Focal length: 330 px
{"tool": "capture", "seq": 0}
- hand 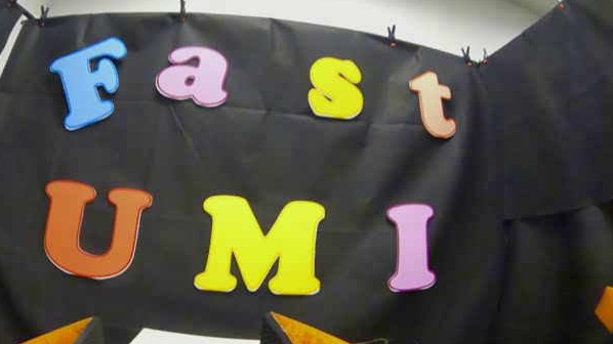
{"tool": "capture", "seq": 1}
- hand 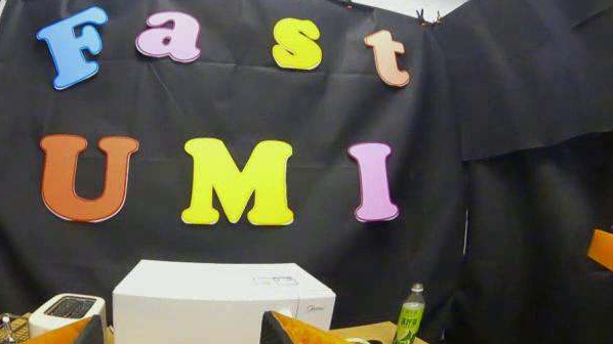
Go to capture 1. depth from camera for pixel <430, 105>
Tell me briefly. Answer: The depth of pixel <430, 105> is 120.6 centimeters.
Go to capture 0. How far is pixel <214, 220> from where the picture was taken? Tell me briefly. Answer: The camera sees pixel <214, 220> at a depth of 81.4 centimeters.
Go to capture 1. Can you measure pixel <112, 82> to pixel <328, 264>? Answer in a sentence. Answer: The vector from pixel <112, 82> to pixel <328, 264> has a length of 92.7 centimeters.
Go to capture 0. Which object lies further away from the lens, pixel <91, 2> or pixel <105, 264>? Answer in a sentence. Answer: Comparing how far pixel <91, 2> and pixel <105, 264> are from the camera, the farther is pixel <91, 2>.
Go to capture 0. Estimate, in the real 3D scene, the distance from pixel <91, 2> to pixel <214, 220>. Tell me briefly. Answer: From pixel <91, 2> to pixel <214, 220> it is 136.1 centimeters.
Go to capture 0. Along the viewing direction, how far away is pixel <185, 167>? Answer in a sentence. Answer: The estimated depth of pixel <185, 167> from the camera is 82.4 centimeters.
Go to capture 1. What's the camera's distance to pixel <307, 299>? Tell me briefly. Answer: The depth of pixel <307, 299> is 51.7 centimeters.
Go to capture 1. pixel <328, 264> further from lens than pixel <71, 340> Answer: yes
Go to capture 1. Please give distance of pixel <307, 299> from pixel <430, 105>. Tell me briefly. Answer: The estimated distance from pixel <430, 105> to pixel <307, 299> is 99.1 centimeters.
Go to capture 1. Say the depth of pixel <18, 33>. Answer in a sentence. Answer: Seen from the camera, pixel <18, 33> lies at a depth of 69.8 centimeters.
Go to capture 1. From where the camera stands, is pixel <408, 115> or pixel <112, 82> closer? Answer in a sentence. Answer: Of pixel <408, 115> and pixel <112, 82>, the one in front from the camera's view is pixel <112, 82>.
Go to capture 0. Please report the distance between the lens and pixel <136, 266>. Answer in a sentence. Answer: The distance from the camera to pixel <136, 266> comes out to 71.5 centimeters.
